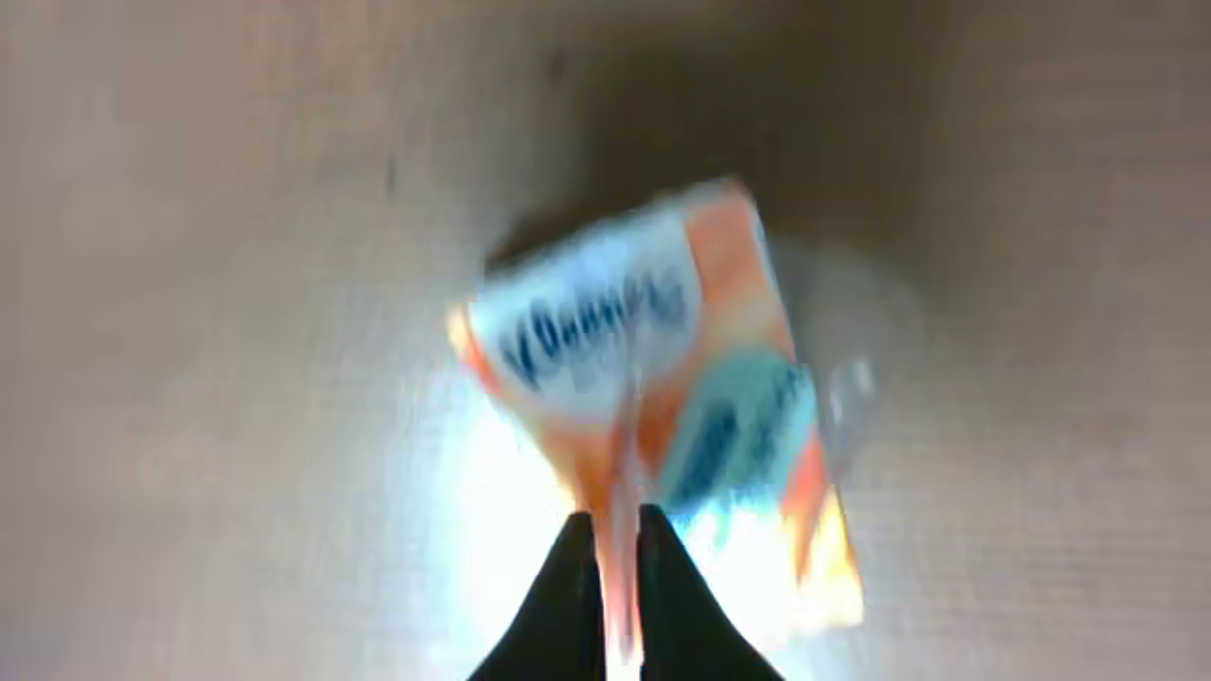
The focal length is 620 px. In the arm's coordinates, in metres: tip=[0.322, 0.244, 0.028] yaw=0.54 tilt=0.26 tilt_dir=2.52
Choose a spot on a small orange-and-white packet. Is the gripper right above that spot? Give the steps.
Small orange-and-white packet: pixel (644, 379)
Going straight down, the gripper lands at: (619, 467)
Gap right in the picture ≈ 0.006 m
Gap up in the picture ≈ 0.027 m
Picture right, in the arm's axes = (cos(yaw), sin(yaw)) = (cos(0.54), sin(0.54)) = (0.858, 0.514)
Picture up, in the arm's axes = (-sin(yaw), cos(yaw)) = (-0.514, 0.858)
Move = gap right × picture right + gap up × picture up = 0.006 × (0.858, 0.514) + 0.027 × (-0.514, 0.858) = (-0.009, 0.026) m
Goal = tip + move = (0.322, 0.244) + (-0.009, 0.026) = (0.313, 0.270) m
Length of the move = √((-0.009)² + 0.026²) = 0.028 m
Lined up (within 0.02 m)? 0.028 ≥ 0.02, so no
